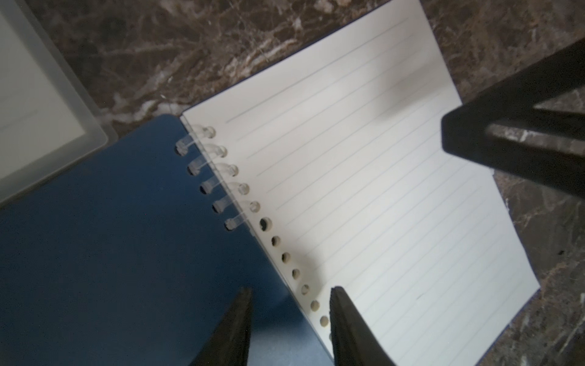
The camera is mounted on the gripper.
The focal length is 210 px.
Where does the blue cover seen at x=125, y=266 sit, left or right, with respect to the gripper? Tell me briefly. Easy: left.
Quick one: lateral offset from the jaws to the torn lined page seen at x=388, y=216? Tell me briefly. Should be 5.8cm right.
If the gripper moves 2cm in the direction it points, is it still short of the torn lined page seen at x=388, y=216, or not? True or false? true
